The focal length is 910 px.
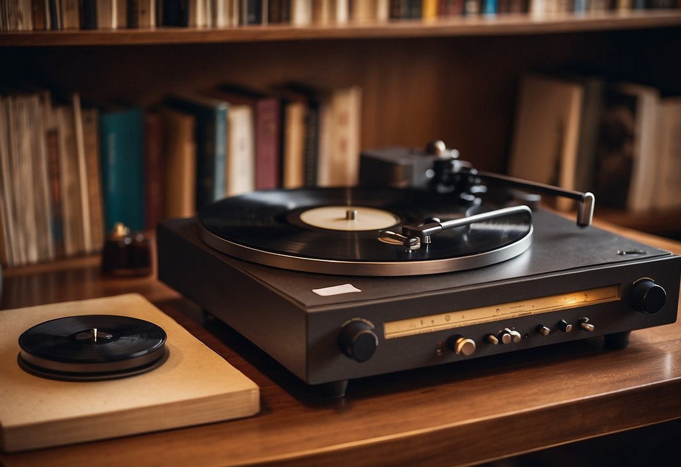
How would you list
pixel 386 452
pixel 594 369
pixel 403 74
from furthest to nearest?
pixel 403 74 → pixel 594 369 → pixel 386 452

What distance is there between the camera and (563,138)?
6.28ft

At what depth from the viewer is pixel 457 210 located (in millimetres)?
1228

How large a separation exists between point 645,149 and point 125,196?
1.08m

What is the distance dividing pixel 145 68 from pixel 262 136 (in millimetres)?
243

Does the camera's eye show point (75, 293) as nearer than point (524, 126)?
Yes

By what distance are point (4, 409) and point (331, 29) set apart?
0.85 m

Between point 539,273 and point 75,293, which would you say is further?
point 75,293

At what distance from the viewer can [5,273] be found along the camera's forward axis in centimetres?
139

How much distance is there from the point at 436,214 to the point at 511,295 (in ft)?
0.79

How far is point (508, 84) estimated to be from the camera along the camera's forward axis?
2.06 metres

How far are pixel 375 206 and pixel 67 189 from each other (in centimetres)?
52

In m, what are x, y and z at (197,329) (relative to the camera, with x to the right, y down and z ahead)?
(-0.18, 0.12, 1.16)

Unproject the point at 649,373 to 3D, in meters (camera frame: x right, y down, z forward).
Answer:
(0.35, 0.16, 1.04)

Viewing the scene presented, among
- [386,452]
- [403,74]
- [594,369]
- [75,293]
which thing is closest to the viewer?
[386,452]

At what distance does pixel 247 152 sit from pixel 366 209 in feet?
1.45

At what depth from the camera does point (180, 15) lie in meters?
1.38

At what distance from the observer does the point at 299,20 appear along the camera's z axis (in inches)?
59.3

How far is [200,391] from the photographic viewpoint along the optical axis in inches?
35.6

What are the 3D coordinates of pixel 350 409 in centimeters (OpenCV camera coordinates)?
(1, 18, 94)

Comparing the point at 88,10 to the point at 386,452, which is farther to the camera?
the point at 88,10

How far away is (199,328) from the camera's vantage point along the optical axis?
116 cm

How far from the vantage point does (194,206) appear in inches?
63.4
